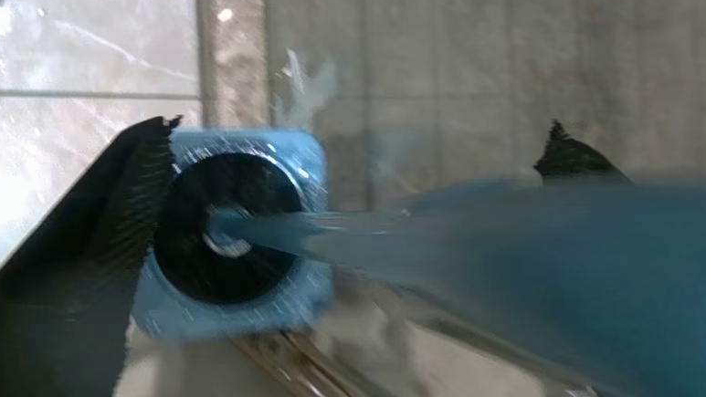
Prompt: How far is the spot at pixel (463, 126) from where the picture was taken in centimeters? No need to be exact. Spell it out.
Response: Fifty-two centimetres.

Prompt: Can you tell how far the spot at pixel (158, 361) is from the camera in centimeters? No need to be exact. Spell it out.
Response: Forty-three centimetres.

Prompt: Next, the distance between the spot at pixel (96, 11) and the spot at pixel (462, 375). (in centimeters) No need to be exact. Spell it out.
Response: Forty-one centimetres.

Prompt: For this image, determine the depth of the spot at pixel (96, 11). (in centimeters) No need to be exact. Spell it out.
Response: Forty-one centimetres.

